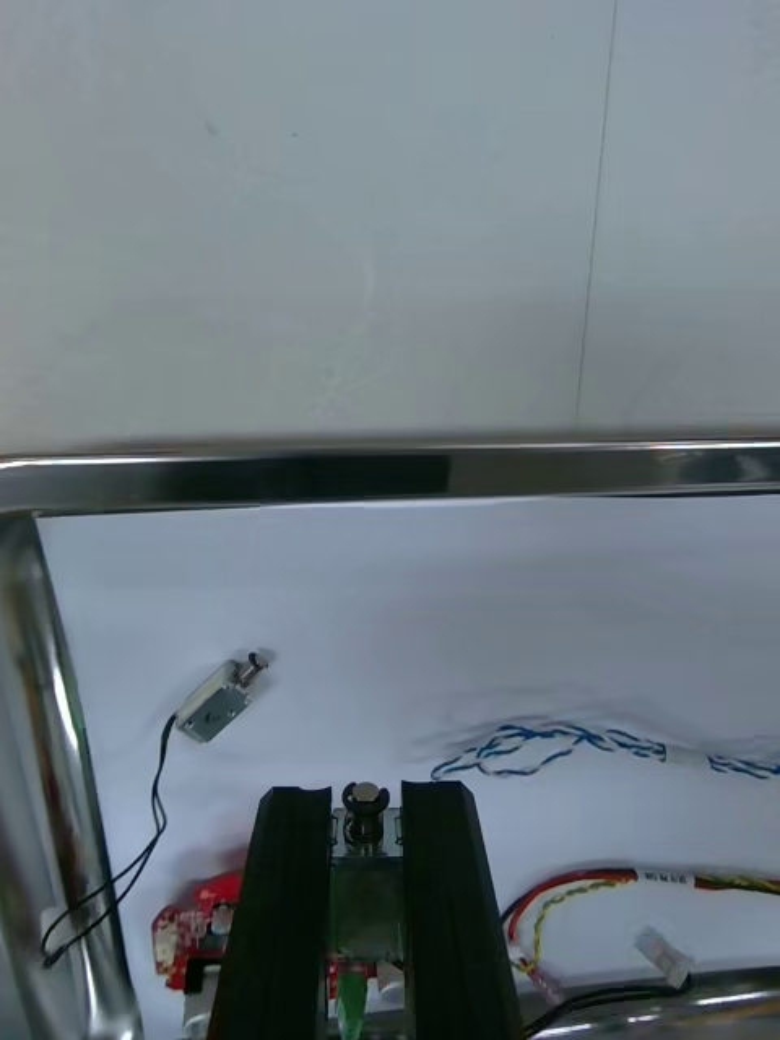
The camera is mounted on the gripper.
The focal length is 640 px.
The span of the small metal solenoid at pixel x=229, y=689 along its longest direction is 2.8cm.
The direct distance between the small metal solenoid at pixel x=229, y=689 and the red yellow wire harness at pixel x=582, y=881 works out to 15.4cm.
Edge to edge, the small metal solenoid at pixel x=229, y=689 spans 1.3cm.
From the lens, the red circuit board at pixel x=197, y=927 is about 19.8cm away.
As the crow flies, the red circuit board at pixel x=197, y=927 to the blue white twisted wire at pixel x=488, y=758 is 10.6cm.
